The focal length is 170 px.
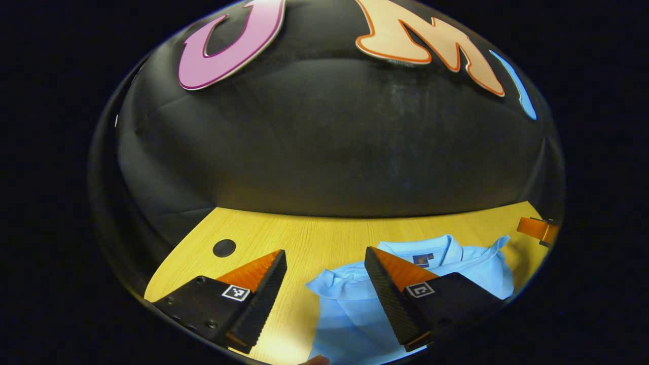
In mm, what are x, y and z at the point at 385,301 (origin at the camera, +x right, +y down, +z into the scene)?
(40, 85, 74)

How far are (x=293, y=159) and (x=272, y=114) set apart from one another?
84mm

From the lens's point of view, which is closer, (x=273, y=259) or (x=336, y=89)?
(x=273, y=259)

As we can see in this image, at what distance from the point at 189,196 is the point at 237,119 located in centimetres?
28.8

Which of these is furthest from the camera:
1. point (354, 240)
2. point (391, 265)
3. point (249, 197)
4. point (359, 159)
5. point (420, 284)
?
point (249, 197)

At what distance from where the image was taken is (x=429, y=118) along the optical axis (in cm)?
17.6

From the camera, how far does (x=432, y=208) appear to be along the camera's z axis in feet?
0.898

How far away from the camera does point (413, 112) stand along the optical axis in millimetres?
176

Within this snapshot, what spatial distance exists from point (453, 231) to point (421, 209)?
0.299ft

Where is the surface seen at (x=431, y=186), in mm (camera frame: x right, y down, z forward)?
(196, -1, 249)

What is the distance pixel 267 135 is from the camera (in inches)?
8.54

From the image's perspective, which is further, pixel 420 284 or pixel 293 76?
pixel 293 76

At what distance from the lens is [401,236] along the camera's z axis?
0.250 meters

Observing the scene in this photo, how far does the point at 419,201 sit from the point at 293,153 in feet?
0.810

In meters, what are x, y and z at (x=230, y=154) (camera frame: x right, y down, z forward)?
(-0.160, -0.062, 0.242)

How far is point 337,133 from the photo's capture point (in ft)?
0.683

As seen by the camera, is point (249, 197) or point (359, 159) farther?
point (249, 197)

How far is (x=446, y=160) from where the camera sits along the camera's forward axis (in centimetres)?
21.7

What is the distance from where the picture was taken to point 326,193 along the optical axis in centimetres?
27.2

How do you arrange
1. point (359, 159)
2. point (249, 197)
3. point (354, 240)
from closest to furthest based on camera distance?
point (359, 159) < point (354, 240) < point (249, 197)

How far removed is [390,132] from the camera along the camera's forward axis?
198mm

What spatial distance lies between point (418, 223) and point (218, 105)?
0.429 m

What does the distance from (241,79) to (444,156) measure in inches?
13.72
